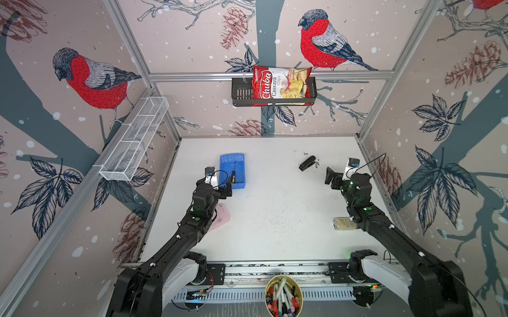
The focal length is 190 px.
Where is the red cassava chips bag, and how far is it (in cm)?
(268, 82), 89.0 cm
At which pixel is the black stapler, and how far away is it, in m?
(310, 161), 1.060 m
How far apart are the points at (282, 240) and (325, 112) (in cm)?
76.0
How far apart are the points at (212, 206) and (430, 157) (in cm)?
86.5
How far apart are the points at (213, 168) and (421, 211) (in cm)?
88.2
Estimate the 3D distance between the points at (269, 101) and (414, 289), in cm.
77.7
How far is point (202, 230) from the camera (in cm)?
60.6
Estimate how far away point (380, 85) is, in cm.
101.0
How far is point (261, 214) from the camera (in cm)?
90.8
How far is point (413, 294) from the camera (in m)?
0.427
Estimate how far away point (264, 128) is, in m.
1.238
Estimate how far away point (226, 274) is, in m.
0.758
